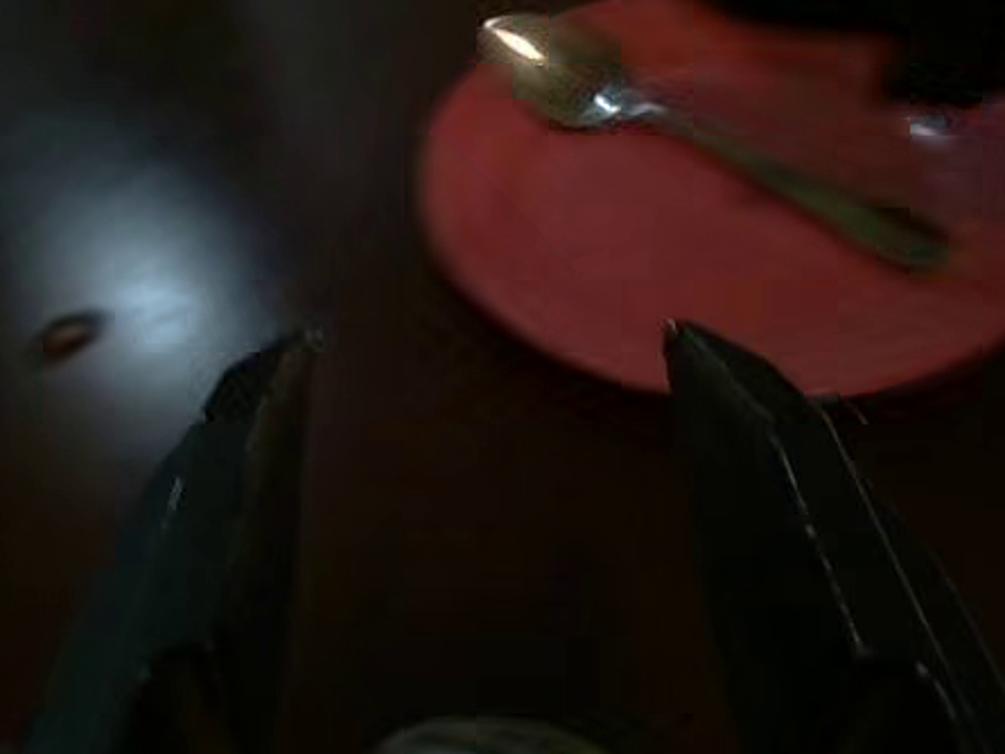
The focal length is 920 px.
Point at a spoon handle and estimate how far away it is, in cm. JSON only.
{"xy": [893, 233], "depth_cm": 30.1}
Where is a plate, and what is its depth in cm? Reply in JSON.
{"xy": [597, 238], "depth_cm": 32.8}
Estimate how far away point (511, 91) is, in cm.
38.5
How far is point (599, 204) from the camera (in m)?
0.340
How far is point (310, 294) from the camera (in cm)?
33.1
